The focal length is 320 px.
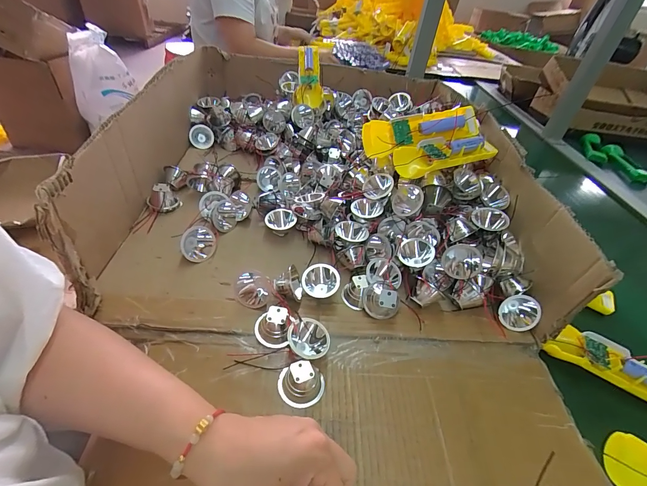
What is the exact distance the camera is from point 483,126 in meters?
0.481

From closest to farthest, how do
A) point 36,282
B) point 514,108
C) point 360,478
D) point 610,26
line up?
point 36,282
point 360,478
point 610,26
point 514,108

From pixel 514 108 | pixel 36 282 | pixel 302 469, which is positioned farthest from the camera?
pixel 514 108

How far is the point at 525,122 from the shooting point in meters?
0.836

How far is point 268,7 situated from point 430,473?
0.852 meters

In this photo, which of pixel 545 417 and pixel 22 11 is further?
pixel 22 11

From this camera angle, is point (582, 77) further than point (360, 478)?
Yes

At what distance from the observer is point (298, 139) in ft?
1.857

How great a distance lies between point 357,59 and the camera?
87.3cm

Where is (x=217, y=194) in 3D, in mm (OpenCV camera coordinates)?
(-146, -67, 447)

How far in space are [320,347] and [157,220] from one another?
0.925ft

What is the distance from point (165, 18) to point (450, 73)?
1579mm

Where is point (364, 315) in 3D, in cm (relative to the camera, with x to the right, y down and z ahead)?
(4.7, 8.3, 37.3)

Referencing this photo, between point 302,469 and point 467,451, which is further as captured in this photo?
point 467,451

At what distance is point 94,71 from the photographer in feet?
3.502

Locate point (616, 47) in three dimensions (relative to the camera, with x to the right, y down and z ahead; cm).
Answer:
(58.2, -38.8, 64.5)

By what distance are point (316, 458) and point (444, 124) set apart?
384 mm

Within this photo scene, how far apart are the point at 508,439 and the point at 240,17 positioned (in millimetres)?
824

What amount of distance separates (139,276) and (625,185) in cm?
88.0

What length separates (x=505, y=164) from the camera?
1.405 feet

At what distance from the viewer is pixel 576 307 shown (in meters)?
0.316

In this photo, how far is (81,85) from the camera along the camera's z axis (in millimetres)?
1091

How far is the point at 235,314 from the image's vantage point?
353mm
